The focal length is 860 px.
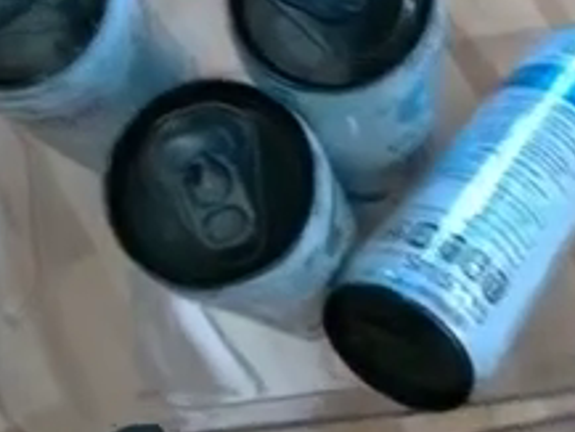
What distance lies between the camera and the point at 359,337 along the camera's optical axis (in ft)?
0.879

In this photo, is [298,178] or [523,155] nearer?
[298,178]

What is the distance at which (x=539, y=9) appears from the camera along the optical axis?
379 mm

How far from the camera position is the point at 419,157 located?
31.8 cm

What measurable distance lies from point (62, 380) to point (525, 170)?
22.0cm

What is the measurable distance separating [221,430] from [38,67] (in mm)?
188

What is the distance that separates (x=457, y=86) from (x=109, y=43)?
0.608 ft

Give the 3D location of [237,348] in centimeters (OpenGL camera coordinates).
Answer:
(-2.1, -5.7, -37.2)

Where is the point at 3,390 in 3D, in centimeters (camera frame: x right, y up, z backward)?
(-12.1, -7.7, -38.4)

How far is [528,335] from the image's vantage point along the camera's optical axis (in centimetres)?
35.3

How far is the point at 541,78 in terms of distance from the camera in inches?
12.02

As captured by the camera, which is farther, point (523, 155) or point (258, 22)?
point (523, 155)

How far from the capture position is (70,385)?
0.380 m

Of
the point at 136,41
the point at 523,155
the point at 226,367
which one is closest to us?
the point at 136,41

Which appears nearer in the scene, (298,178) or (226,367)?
(298,178)

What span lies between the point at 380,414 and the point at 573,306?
95mm

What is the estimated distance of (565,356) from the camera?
34.9 centimetres

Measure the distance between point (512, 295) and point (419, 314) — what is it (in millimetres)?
32

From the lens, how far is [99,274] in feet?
1.270

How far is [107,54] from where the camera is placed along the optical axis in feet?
0.779

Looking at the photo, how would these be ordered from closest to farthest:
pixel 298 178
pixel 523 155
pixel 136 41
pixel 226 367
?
pixel 298 178 < pixel 136 41 < pixel 523 155 < pixel 226 367

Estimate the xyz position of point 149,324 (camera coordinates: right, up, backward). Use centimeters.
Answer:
(-5.8, -4.8, -38.0)

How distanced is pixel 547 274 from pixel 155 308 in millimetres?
179
